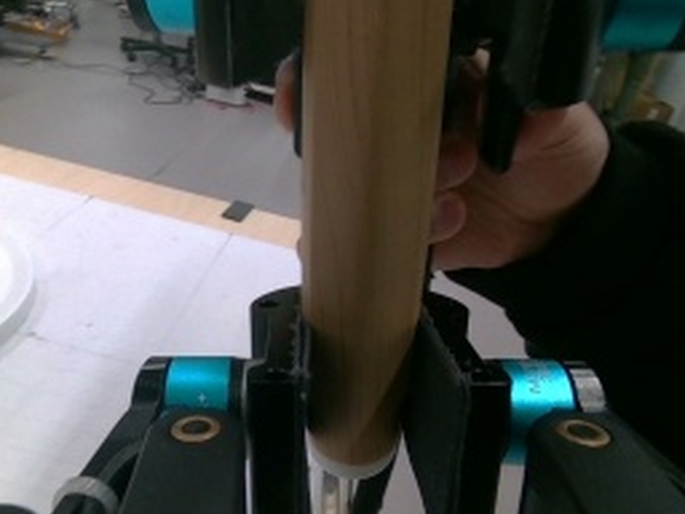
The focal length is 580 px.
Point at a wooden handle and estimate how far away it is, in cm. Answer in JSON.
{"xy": [378, 30], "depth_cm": 7.3}
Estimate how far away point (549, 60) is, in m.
0.090
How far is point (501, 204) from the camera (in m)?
0.196
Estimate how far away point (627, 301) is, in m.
0.222
